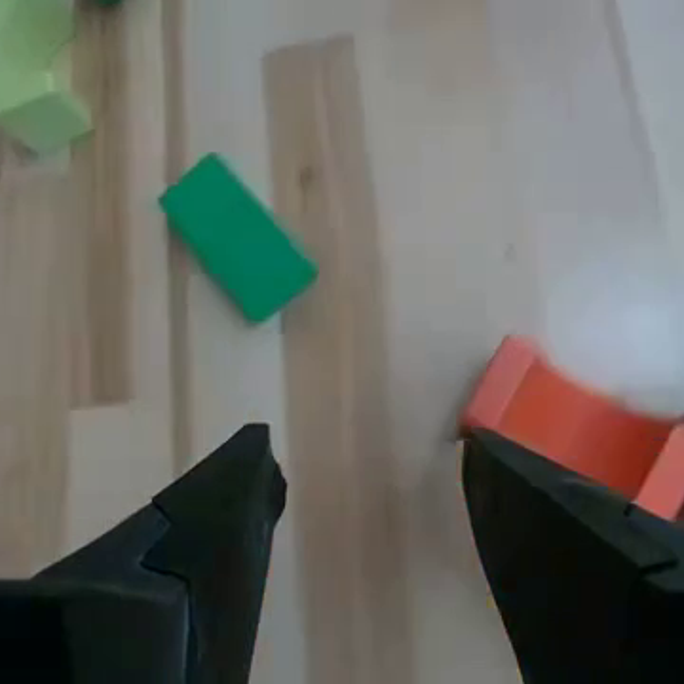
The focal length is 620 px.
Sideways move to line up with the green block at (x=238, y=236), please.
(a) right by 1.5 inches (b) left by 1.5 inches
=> (b)
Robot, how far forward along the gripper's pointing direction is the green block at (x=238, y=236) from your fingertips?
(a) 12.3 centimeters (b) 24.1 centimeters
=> (a)
